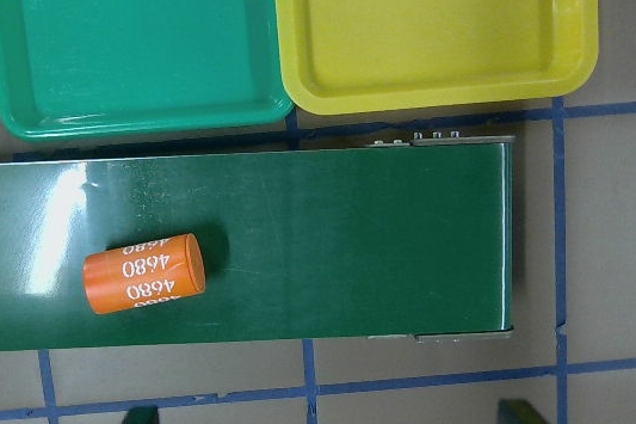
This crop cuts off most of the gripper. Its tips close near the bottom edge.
> fingers to the orange cylinder how far
Roughly is fine. Write numbers in words.
Twenty-seven centimetres
